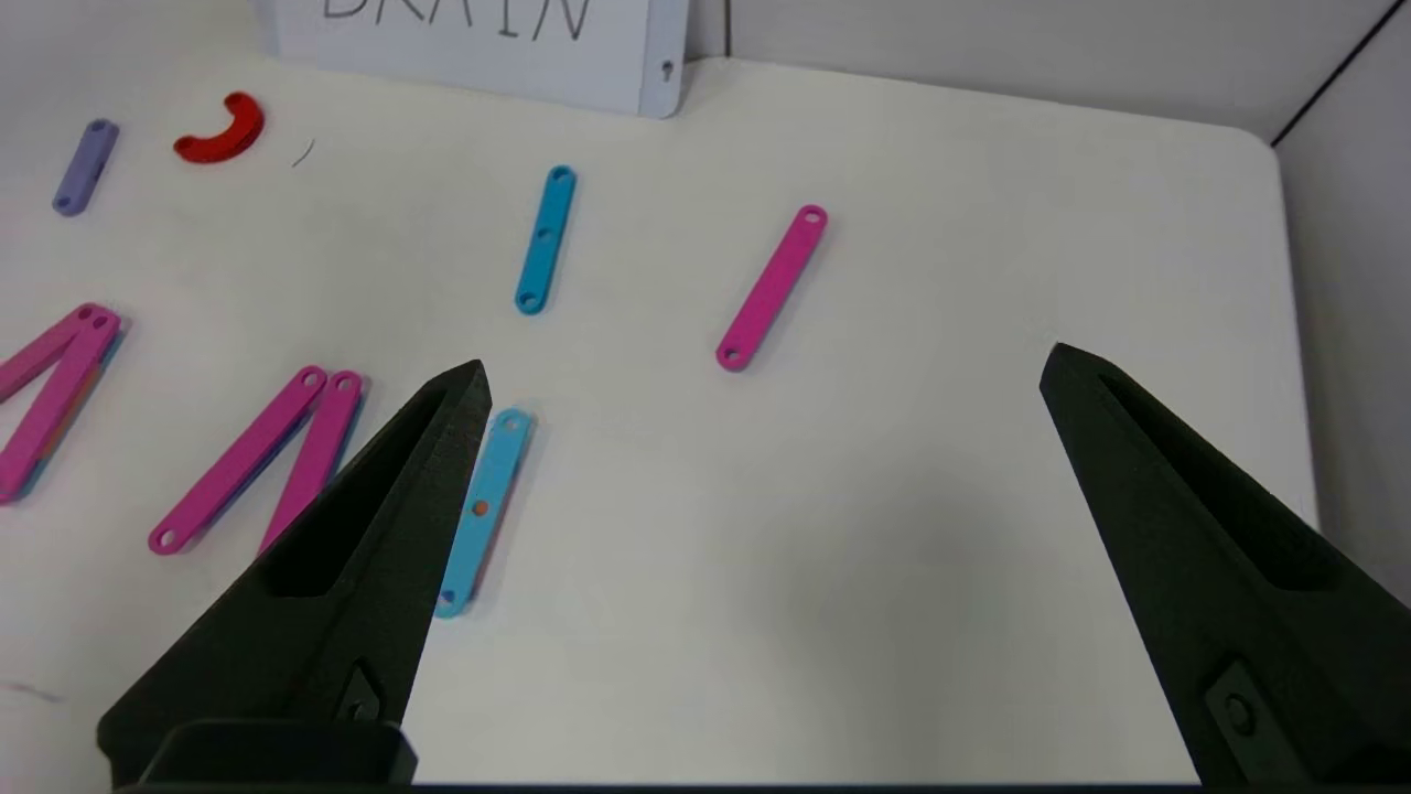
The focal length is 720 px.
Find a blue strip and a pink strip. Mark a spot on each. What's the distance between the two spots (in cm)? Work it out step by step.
Blue strip: at (492, 481), depth ≈ 39.3 cm
Pink strip: at (786, 266), depth ≈ 44.1 cm
Offset in the image plane ≈ 20.9 cm
Depth offset = 44.1 − 39.3 = 4.8 cm
Total distance = √(offset in the image plane² + depth offset²) = √(20.9² + 4.8²) = 21.4 cm
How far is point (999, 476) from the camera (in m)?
0.393
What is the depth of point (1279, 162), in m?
0.504
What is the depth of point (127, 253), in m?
0.487
